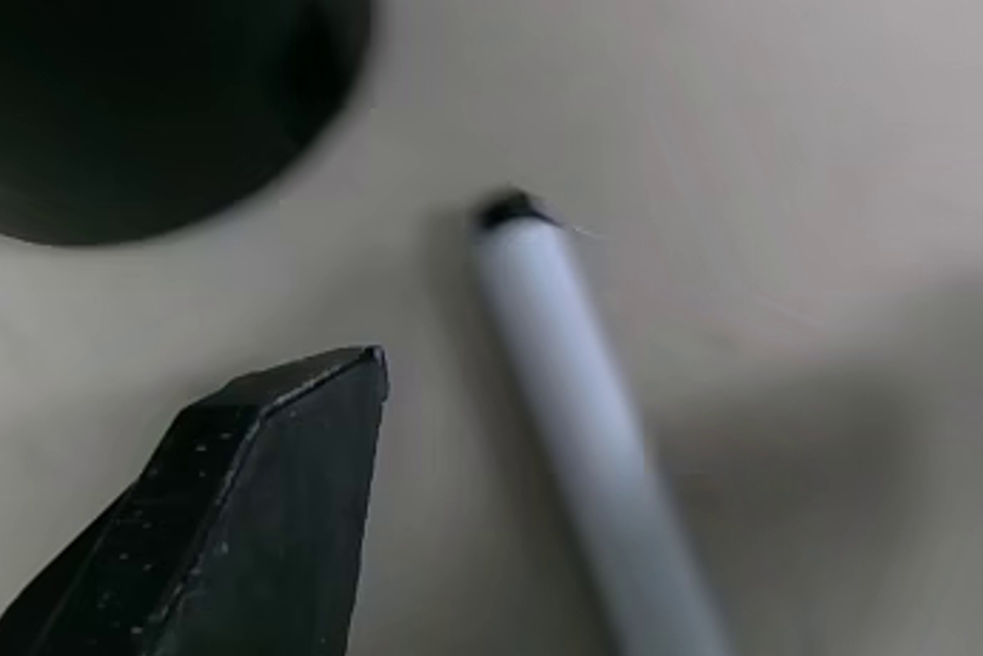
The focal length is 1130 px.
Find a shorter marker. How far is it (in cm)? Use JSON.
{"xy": [625, 546], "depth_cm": 11.6}
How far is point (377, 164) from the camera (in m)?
0.14
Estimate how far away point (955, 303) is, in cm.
13.1
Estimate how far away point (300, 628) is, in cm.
7.8
